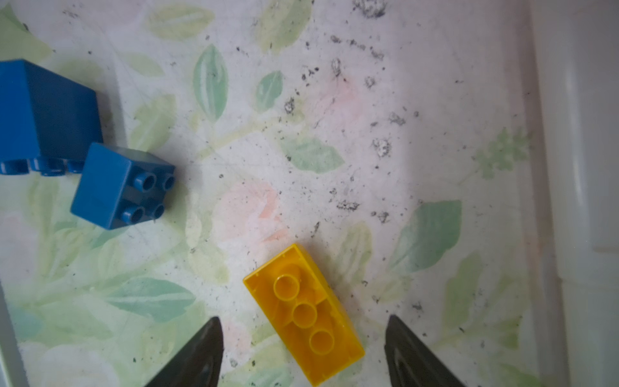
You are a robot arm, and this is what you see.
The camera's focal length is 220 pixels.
| the blue brick at (127, 179) left or right of hand | left |
| Gripper-view vertical move to the blue brick at (127, 179) | up |
| jaw tip to the yellow lego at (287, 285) distance (meters) | 0.021 |
